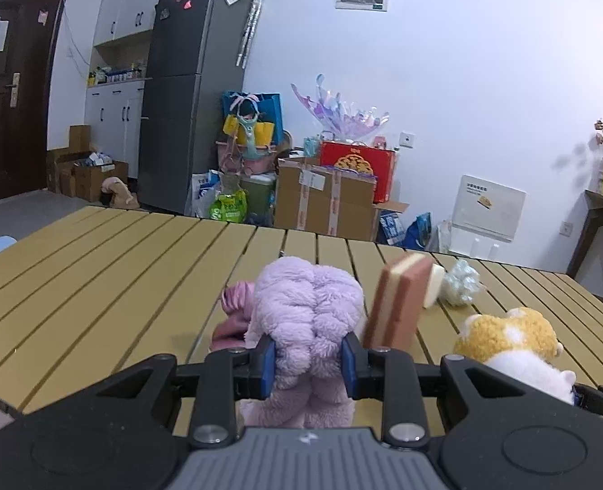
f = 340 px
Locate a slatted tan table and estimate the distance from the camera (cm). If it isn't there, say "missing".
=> x=85, y=267, 41 cm
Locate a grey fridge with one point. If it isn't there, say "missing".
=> x=185, y=95
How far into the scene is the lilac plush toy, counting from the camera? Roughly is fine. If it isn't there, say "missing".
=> approximately 15 cm
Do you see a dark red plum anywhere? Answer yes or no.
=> no
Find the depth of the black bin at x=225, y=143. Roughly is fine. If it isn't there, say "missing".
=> missing
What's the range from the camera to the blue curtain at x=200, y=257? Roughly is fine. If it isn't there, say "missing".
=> missing
